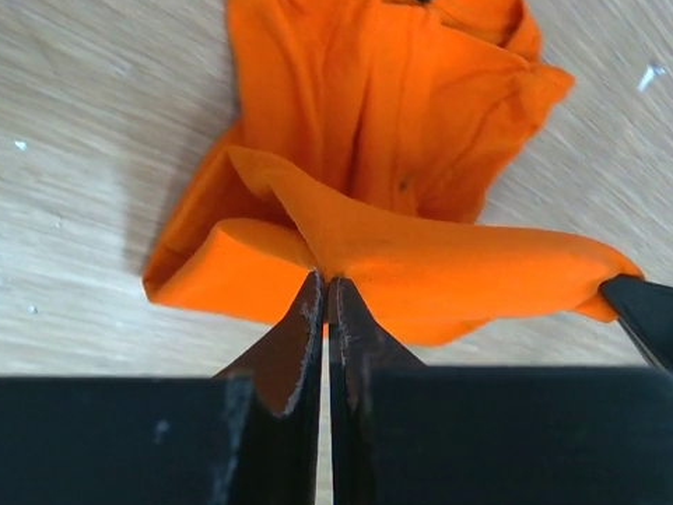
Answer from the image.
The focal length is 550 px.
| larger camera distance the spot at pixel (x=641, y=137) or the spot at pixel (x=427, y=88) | spot at pixel (x=641, y=137) |
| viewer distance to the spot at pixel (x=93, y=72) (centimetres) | 23.4 |
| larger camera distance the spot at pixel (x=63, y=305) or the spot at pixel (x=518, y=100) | spot at pixel (x=518, y=100) |
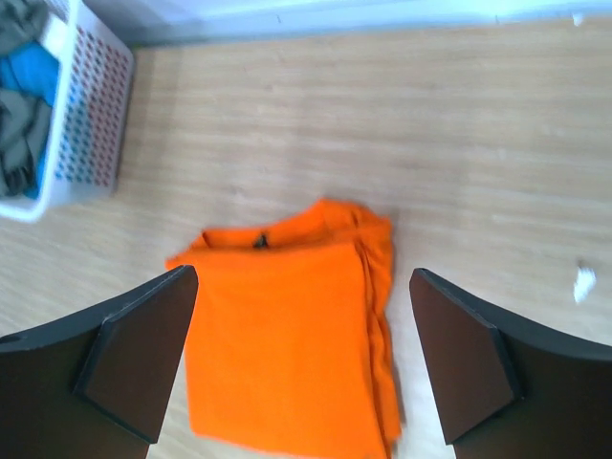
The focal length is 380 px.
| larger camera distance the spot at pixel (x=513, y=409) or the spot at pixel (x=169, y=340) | spot at pixel (x=169, y=340) |
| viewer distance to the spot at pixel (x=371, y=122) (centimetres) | 33.4 |
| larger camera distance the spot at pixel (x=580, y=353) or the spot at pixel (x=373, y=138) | spot at pixel (x=373, y=138) |
